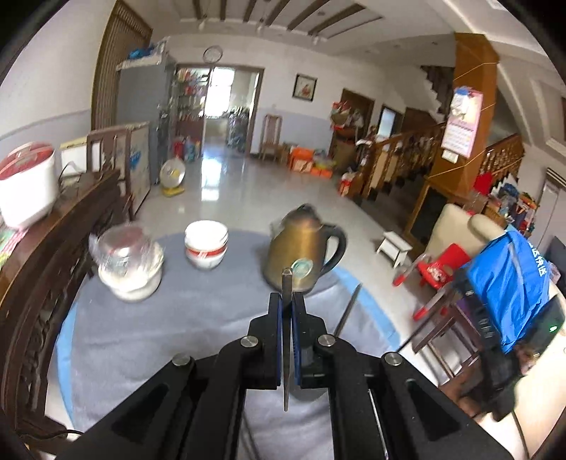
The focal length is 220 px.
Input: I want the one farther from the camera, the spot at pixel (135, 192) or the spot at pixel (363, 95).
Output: The spot at pixel (363, 95)
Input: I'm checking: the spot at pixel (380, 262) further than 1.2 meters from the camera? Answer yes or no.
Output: Yes
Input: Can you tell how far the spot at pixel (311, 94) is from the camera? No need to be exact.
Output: 3.8 meters
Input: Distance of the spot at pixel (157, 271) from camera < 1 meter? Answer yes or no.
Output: Yes
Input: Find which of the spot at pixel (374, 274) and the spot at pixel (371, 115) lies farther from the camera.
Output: The spot at pixel (371, 115)
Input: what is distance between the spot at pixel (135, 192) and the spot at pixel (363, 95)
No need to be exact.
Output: 5.1 meters
